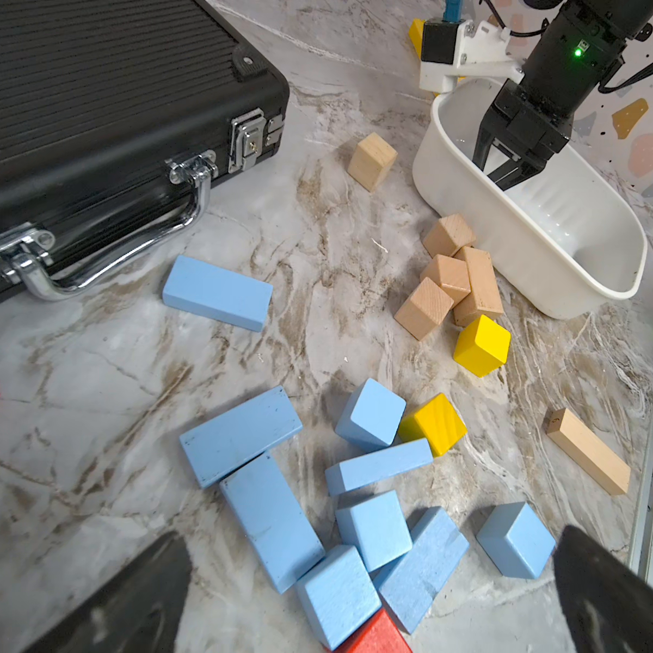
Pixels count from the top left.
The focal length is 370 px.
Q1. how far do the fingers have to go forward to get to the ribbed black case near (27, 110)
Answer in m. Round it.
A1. 0.14 metres

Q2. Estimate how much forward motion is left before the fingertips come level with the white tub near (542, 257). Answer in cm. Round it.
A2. 25 centimetres

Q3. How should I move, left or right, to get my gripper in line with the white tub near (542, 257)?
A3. right

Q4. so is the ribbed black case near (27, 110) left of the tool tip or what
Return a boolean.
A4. true

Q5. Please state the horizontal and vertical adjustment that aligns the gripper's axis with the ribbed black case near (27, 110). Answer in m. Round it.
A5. left 0.17 metres and up 0.10 metres

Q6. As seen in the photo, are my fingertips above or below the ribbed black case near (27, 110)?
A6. below

